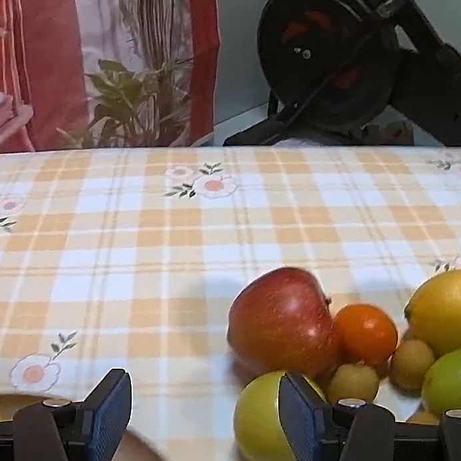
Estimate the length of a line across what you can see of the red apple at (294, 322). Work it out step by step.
True size ~ 5.5 cm
Edge pixels: (228, 317), (333, 325)
Size in the image = sqrt((333 - 228)**2 + (325 - 317)**2) = 105 px
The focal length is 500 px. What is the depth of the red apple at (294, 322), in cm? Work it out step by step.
Depth = focal length * true size / size in the image = 500 * 5.5 / 105 = 26.2 cm
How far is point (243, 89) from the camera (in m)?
1.586
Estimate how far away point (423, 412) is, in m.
0.230
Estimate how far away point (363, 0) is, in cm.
111.4
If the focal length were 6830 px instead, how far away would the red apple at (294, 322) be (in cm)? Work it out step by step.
Depth = focal length * true size / size in the image = 6830 * 5.5 / 105 = 357.8 cm
